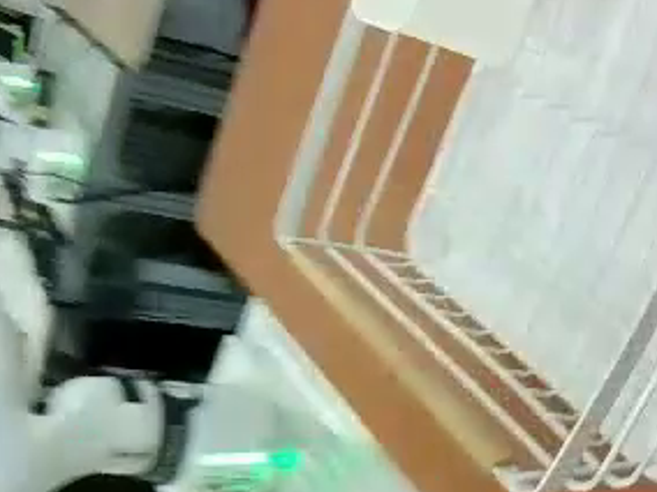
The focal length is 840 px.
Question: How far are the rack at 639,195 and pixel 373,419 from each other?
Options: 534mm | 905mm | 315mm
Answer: 315mm

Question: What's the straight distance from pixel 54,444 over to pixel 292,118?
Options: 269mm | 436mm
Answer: 436mm

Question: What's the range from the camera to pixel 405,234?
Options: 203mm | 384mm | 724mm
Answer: 724mm

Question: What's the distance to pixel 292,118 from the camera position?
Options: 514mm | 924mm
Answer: 924mm

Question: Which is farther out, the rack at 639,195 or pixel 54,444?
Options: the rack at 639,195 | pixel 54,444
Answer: pixel 54,444

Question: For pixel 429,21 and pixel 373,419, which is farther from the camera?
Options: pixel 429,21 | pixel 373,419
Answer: pixel 373,419

